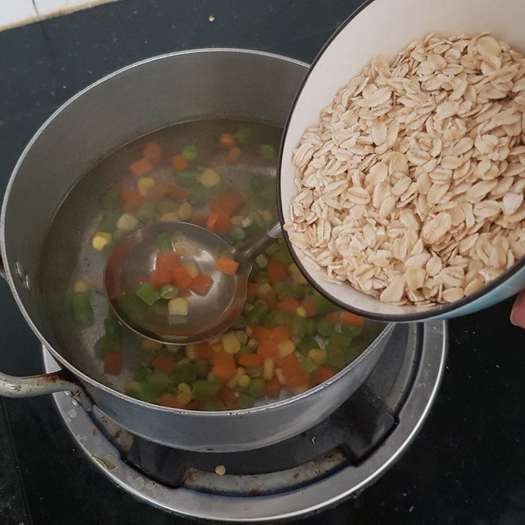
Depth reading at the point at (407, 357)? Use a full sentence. The distance between the lens and the point at (407, 357) is 0.468 metres.
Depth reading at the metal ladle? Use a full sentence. The distance between the lens and the metal ladle is 0.485 metres.
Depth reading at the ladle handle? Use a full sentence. The distance between the lens and the ladle handle is 0.484 metres.
